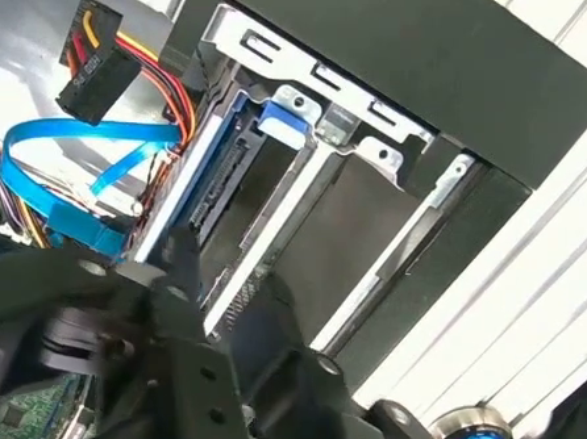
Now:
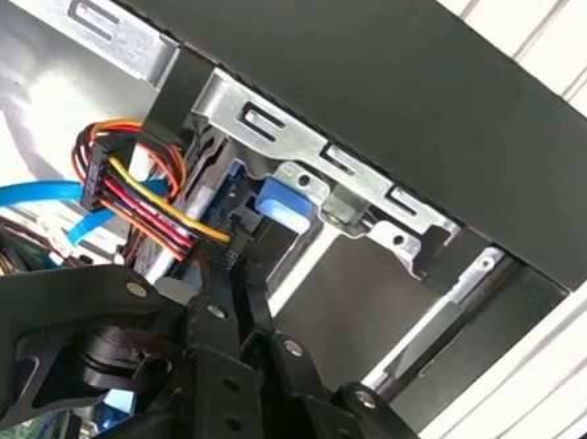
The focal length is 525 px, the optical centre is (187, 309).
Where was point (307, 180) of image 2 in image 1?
[301, 102]
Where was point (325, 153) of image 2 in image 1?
[315, 71]
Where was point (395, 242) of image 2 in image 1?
[380, 156]
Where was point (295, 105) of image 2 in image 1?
[289, 28]
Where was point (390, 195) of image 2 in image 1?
[372, 108]
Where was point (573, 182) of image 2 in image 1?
[527, 88]
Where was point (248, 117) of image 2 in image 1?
[249, 42]
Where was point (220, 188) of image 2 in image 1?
[228, 117]
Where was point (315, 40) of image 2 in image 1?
out of view
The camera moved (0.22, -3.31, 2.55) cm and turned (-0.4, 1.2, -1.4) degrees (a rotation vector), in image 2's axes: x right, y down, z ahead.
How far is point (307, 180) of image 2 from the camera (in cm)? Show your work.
Same point in image 1: (301, 102)
Lens distortion: small
Corrected for the turn = (301, 102) rotated by (0.4, -1.2, 1.4) degrees = (295, 101)
Disparity in y = 101 - 180 = -79 px
Pixels from centre = 101 - 309 = -208 px
Depth = (focal length * move down - pixels from centre * move ahead) / disparity = (525 * (-3.31) - (-208) * 2.55) / (-79) = (-1737.75 - (-530.4)) / (-79) = -1207.35 / (-79) = 15.3 cm
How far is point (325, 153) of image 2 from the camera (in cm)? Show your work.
Same point in image 1: (315, 71)
Lens distortion: small
Corrected for the turn = (315, 71) rotated by (0.4, -1.2, 1.4) degrees = (310, 71)
Disparity in y = 71 - 153 = -82 px
Pixels from centre = 71 - 309 = -238 px
Depth = (focal length * move down - pixels from centre * move ahead) / disparity = (525 * (-3.31) - (-238) * 2.55) / (-82) = (-1737.75 - (-606.9)) / (-82) = -1130.85 / (-82) = 13.8 cm
